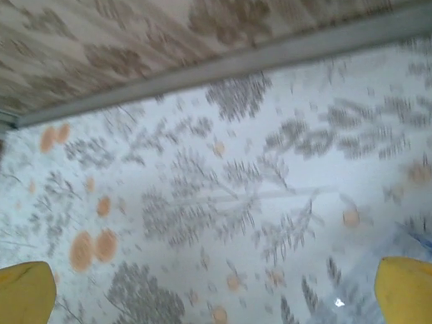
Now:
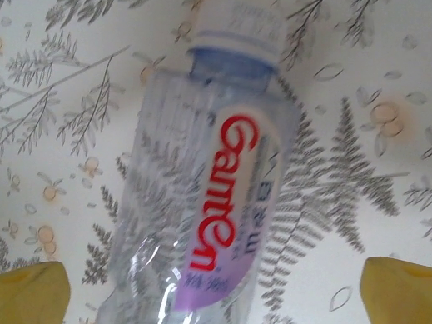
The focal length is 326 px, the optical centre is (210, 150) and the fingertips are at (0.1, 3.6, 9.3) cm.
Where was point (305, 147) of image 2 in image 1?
out of view
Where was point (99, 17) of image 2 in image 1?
[315, 157]
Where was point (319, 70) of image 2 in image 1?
out of view
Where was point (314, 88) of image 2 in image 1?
out of view
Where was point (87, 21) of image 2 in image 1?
[303, 157]
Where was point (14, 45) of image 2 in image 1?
[233, 153]
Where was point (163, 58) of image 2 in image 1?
[369, 210]
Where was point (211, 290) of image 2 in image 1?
out of view
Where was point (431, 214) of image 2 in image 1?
out of view
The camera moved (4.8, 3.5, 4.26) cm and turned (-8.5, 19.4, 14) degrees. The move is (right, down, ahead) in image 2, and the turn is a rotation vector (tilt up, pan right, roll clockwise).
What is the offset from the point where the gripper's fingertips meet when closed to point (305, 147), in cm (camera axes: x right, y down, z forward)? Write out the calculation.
In image 1: out of view, so can't triangulate
Depth by eye ≈ 13.6 cm
Right of the camera = (x - centre x) × depth / focal length = (305 - 210) × 13.6 / 326 = 4.0 cm
Down from the camera = (y - centre y) × depth / focal length = (147 - 150) × 13.6 / 326 = -0.1 cm
Offset = (right, down, depth) - fingertips = (4.0, -0.1, 13.6) - (0.1, 3.6, 9.3) = (3.9, -3.7, 4.3) cm
Would closing now pinch that exact spot? no
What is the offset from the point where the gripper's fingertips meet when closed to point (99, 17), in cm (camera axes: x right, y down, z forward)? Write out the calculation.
In image 1: (315, 157)
Lens distortion: small
Without the rotation = (315, 157) rotated by (8.5, -19.4, -14) degrees = (195, 98)
Disparity in x = 195 - 99 = 96 px
Pixels from centre = 195 - 210 = -15 px
Depth = (focal length × move right - pixels from centre × move ahead) / disparity = (326 × 4.8 - (-15) × 4.26) / 96 = (1564.8 - (-63.9)) / 96 = 1628.7 / 96 = 17.0 cm
Right of the camera = (x - centre x) × depth / focal length = (99 - 210) × 17.0 / 326 = -5.8 cm
Down from the camera = (y - centre y) × depth / focal length = (17 - 150) × 17.0 / 326 = -6.9 cm
Offset = (right, down, depth) - fingertips = (-5.8, -6.9, 17.0) - (0.1, 3.6, 9.3) = (-5.9, -10.5, 7.7) cm
Would closing now pinch that exact spot? no
